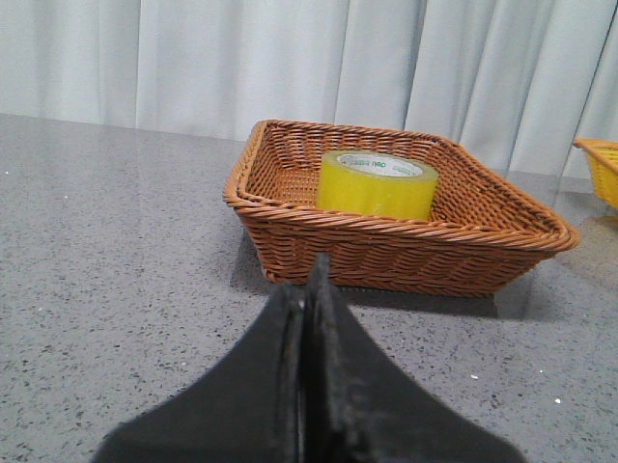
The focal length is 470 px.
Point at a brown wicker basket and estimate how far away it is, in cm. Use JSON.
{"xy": [486, 233], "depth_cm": 29.6}
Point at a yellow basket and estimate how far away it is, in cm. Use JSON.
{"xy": [603, 177], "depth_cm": 58.7}
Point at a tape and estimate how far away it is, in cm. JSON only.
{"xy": [361, 182], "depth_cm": 40.4}
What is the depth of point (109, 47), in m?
0.713
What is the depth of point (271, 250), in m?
0.318
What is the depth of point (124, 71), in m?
0.729
